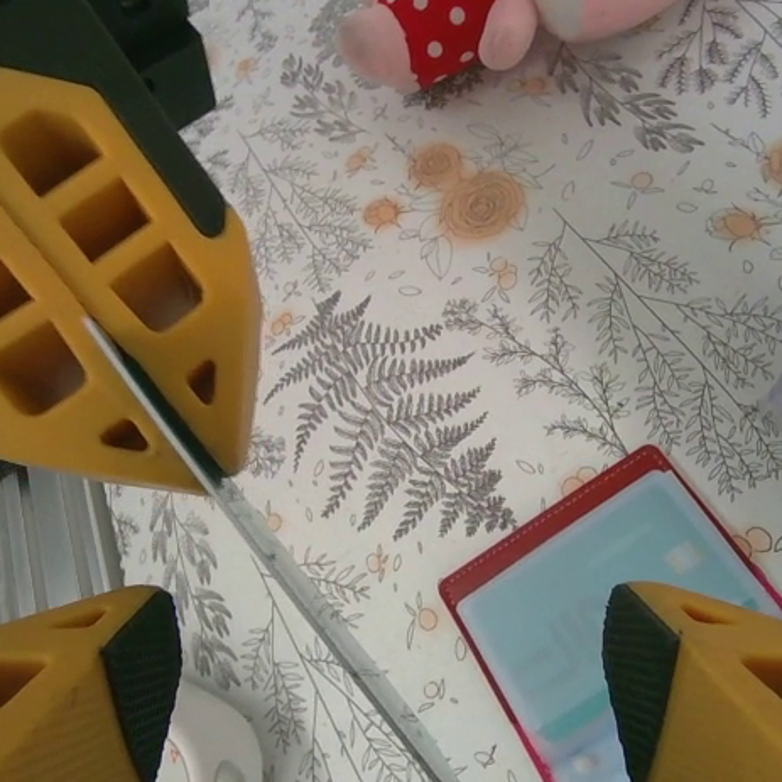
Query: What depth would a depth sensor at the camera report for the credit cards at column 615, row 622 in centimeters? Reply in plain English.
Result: Maybe 9.1 cm.
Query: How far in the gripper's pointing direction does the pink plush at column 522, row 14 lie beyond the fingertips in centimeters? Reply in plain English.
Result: 29.4 cm.
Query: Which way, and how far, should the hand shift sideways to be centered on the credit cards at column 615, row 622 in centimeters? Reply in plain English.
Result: 3.1 cm to the right.
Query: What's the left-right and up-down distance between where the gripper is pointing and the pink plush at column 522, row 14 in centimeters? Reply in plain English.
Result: Shift 6.4 cm to the right and 8.7 cm up.
